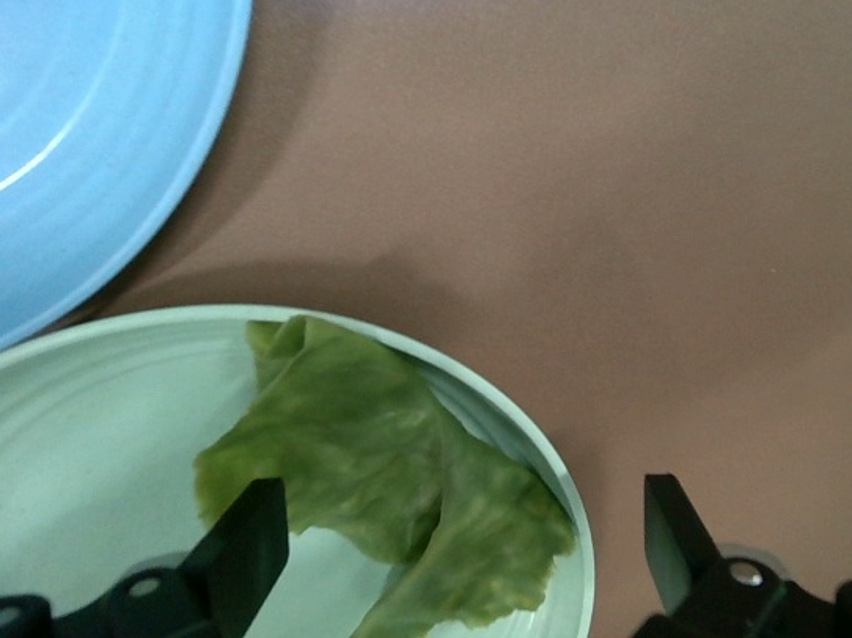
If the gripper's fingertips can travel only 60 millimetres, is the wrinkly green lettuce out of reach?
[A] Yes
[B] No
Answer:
B
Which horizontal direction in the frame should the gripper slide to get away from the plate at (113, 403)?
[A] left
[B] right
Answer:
B
